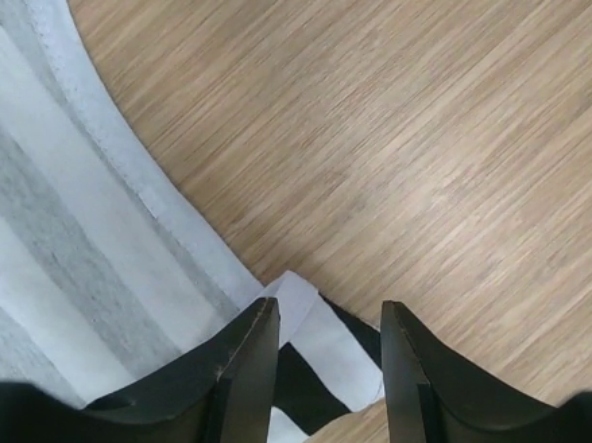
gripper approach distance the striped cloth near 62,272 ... 0.027 m
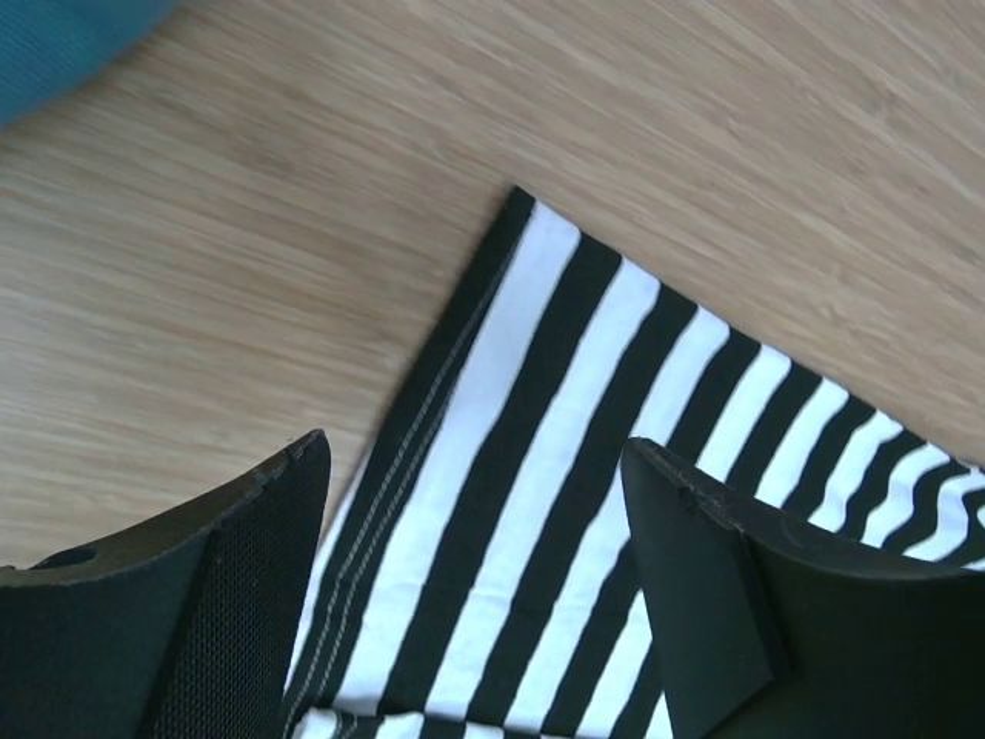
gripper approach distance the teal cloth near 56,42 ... 0.062 m
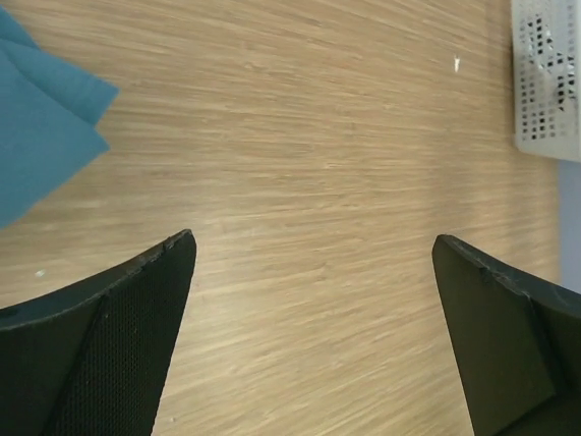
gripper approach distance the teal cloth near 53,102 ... 0.086 m
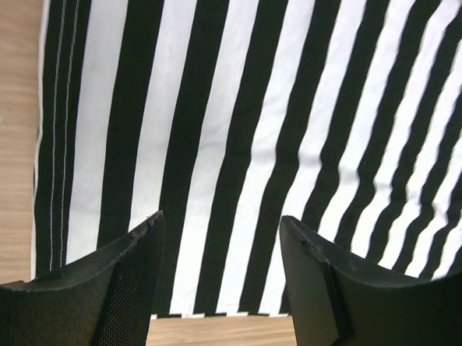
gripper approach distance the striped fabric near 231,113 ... 0.089 m
